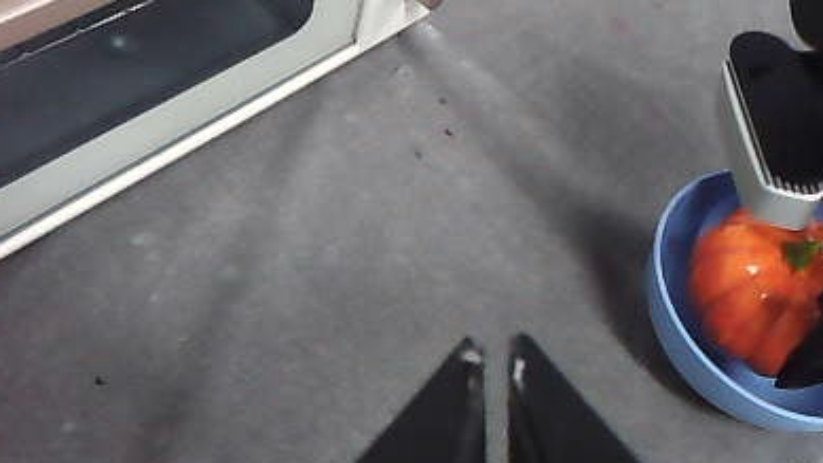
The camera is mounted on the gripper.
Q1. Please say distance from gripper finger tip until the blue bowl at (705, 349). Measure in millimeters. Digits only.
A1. 366

